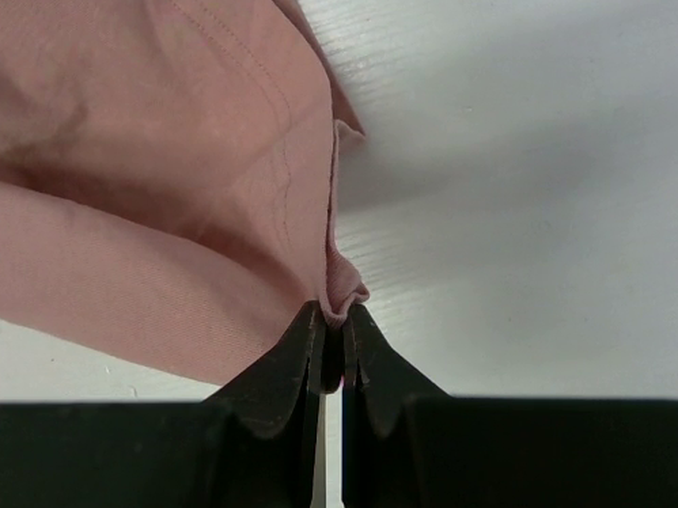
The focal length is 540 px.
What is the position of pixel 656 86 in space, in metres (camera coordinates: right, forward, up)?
(0.117, 0.195, 0.062)

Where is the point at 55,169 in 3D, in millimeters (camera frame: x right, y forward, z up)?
(-113, 210, 34)

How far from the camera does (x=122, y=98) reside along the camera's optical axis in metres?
0.198

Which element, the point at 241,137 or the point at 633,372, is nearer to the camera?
the point at 241,137

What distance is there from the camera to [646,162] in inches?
7.99

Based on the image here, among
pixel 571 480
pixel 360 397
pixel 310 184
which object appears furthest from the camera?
pixel 310 184

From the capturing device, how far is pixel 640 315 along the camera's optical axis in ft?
0.726

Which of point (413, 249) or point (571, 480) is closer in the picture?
point (571, 480)

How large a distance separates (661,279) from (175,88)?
20.5 centimetres

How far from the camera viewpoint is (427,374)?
238 millimetres

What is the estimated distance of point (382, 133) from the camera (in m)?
0.209

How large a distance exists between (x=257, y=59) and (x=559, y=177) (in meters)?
0.123

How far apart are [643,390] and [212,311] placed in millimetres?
185

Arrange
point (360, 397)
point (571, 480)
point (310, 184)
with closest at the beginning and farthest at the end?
1. point (571, 480)
2. point (360, 397)
3. point (310, 184)

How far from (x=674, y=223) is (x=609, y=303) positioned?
40 millimetres

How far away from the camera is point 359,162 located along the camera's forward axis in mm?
213

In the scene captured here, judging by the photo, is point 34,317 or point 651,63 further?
point 34,317

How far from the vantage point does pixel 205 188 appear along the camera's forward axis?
211 mm

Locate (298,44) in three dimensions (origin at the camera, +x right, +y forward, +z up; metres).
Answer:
(-0.015, 0.191, 0.076)

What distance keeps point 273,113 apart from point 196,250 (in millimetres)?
62

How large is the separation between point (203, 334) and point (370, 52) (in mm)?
128

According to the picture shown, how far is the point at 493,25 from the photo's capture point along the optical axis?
0.194m

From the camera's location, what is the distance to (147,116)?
201mm
